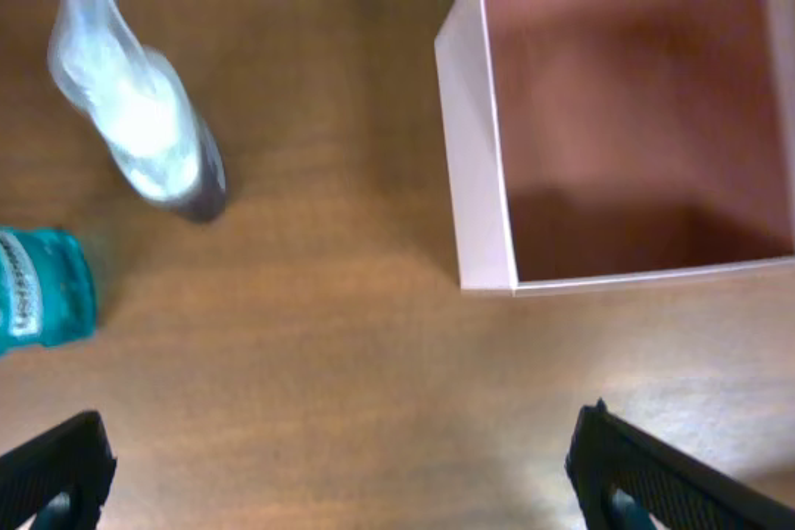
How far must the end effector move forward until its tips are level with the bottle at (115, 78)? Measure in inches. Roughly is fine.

5in

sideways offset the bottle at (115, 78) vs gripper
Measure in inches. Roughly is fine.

3in to the left

